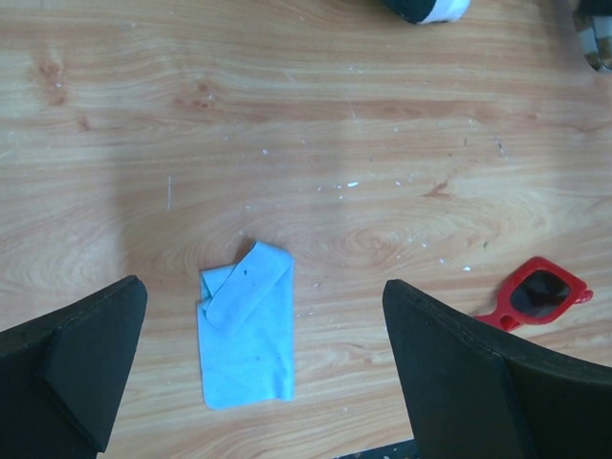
the light blue cloth overall length: 0.11 meters
the light blue cloth camera range: 0.28 meters
the light blue cloth width, estimated: 0.07 meters
